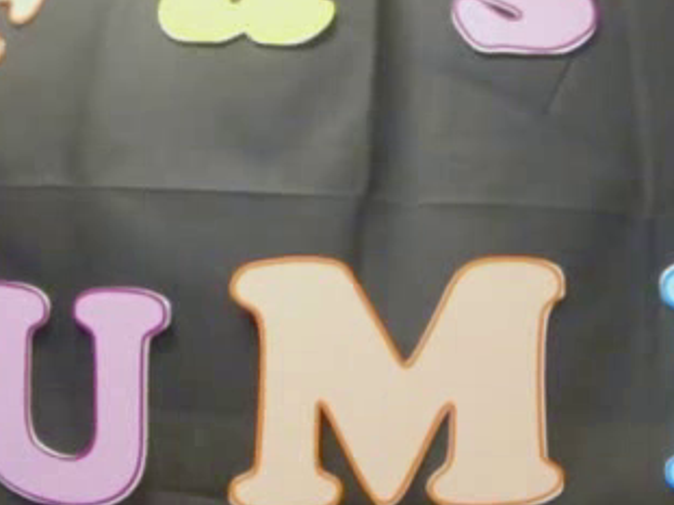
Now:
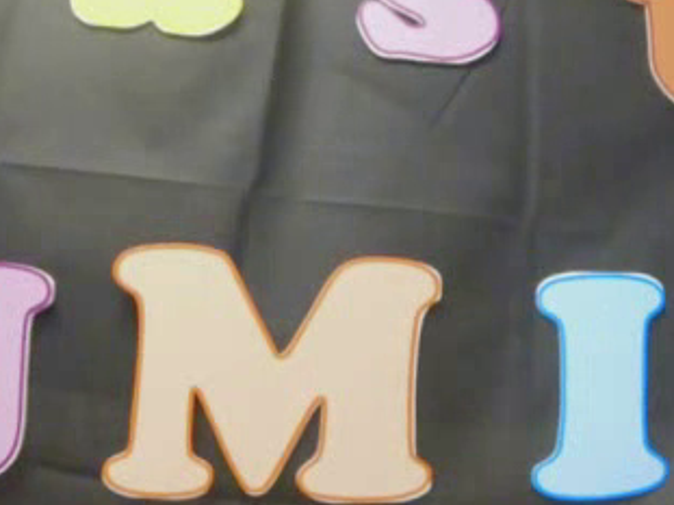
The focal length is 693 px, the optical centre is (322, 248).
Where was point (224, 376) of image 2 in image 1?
[349, 388]
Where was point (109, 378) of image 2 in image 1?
[232, 397]
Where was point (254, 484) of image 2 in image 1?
[384, 496]
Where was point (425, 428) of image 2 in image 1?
[555, 429]
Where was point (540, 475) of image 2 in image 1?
[673, 470]
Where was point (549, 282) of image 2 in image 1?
[672, 271]
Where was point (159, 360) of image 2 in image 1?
[282, 376]
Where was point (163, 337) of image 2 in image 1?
[285, 352]
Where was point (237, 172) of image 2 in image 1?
[348, 179]
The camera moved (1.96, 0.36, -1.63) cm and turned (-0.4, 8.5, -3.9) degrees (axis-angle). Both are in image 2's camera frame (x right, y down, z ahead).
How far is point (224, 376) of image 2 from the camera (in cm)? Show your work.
Match in image 1: (349, 388)
Lens distortion: too large to triangulate
Depth ≈ 79.8 cm
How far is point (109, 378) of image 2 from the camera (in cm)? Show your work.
Match in image 1: (232, 397)
Lens distortion: too large to triangulate
Depth ≈ 78.0 cm
